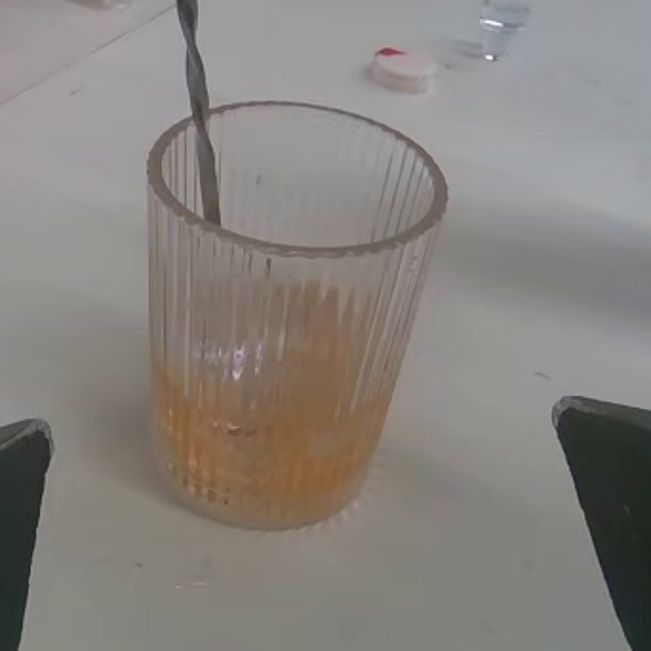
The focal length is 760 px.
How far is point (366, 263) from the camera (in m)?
0.16
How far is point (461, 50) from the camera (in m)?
0.47
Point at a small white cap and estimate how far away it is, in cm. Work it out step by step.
Position in the image: (408, 71)
Edges: (372, 65), (434, 75)
Size in pixels = sqrt((434 - 372)**2 + (75 - 65)**2) = 63 px
Physical size ~ 3.5 cm
Depth = focal length * physical size / size in pixels = 760 * 3.5 / 63 = 42.2 cm
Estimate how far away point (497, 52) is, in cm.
46.7
